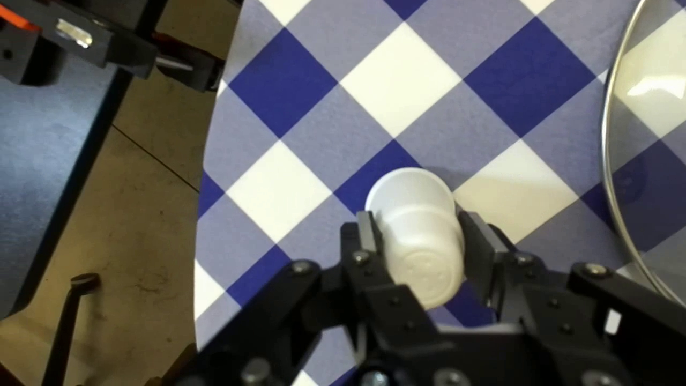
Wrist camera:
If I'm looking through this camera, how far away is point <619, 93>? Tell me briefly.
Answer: The camera depth at point <619, 93> is 7.4 inches.
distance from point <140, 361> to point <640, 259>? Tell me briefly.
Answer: The distance of point <140, 361> from point <640, 259> is about 63.6 inches.
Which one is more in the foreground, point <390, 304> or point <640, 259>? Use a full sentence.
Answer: When point <390, 304> and point <640, 259> are compared by distance to the camera, the closer is point <390, 304>.
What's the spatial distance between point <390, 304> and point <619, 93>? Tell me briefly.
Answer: Straight-line distance, point <390, 304> to point <619, 93>: 6.7 inches.
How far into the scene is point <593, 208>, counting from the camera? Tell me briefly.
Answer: Point <593, 208> sits 7.9 inches from the camera.
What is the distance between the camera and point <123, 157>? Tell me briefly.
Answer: Point <123, 157> lies at roughly 50.2 inches from the camera.
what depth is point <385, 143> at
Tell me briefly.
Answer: Point <385, 143> is at a depth of 8.5 inches.
